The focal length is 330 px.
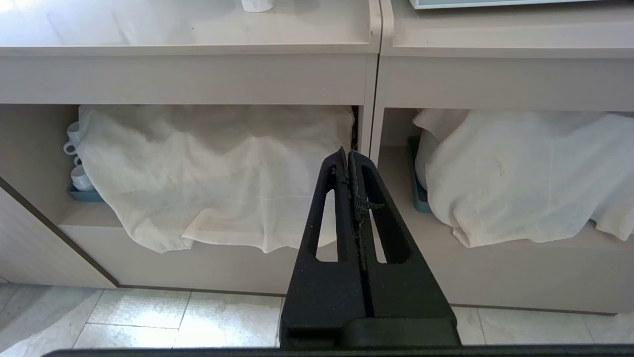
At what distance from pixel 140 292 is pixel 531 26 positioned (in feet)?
4.301

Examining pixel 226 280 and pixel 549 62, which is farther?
pixel 226 280

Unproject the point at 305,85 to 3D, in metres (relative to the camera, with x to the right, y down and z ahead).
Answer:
(-0.018, -0.141, 0.503)

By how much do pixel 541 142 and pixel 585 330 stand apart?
753 mm

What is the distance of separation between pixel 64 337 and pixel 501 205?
1.382 m

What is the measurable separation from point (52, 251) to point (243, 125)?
0.711 meters

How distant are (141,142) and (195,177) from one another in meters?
0.162

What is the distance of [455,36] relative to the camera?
0.452 meters

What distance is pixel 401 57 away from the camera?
17.89 inches

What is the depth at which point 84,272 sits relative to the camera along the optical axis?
105.7 centimetres

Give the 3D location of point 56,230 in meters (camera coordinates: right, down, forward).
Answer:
(-0.702, 0.139, 0.887)

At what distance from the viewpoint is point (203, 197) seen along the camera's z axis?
844 millimetres

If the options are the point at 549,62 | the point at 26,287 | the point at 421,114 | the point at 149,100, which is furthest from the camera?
the point at 26,287

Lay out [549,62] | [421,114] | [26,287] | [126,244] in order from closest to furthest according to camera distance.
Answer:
[549,62], [421,114], [126,244], [26,287]

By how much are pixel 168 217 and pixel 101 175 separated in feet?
0.638

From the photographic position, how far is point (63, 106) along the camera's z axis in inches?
35.27

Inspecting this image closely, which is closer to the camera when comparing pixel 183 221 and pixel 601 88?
pixel 601 88

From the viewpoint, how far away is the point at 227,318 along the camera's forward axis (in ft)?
3.562

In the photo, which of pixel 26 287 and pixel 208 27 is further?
pixel 26 287

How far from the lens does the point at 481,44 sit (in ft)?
1.426

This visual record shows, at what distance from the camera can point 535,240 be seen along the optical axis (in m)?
0.778

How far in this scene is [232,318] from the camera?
3.558ft

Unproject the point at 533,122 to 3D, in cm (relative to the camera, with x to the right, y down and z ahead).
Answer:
(42.5, -11.1, 63.9)
